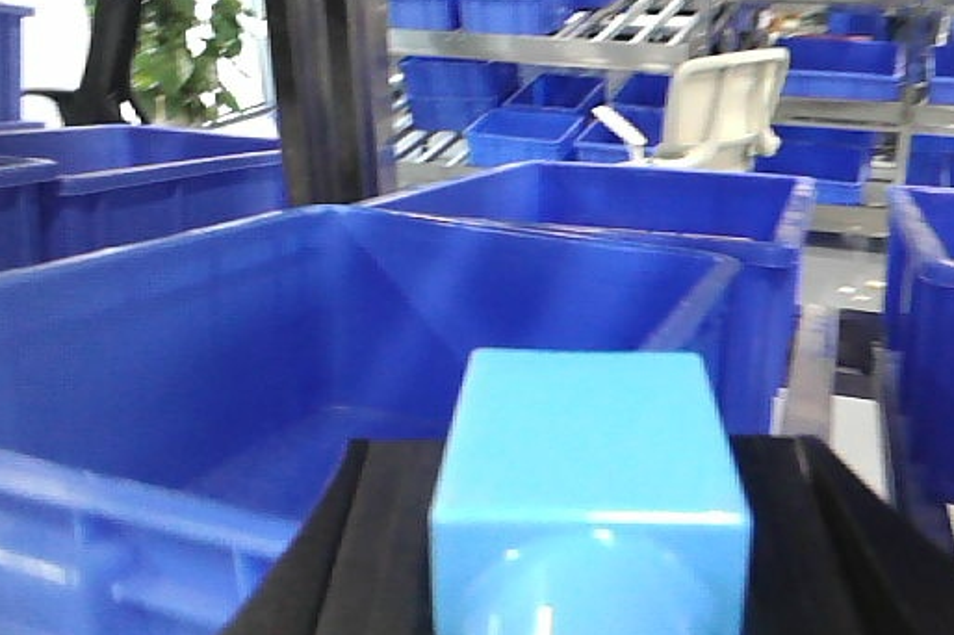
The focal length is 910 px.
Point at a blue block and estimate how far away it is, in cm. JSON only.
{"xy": [593, 518], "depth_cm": 8.5}
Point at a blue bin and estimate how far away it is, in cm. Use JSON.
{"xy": [180, 383], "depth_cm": 55.1}
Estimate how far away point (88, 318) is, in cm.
48.1
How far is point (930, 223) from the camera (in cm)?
90.9
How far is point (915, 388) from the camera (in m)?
0.631
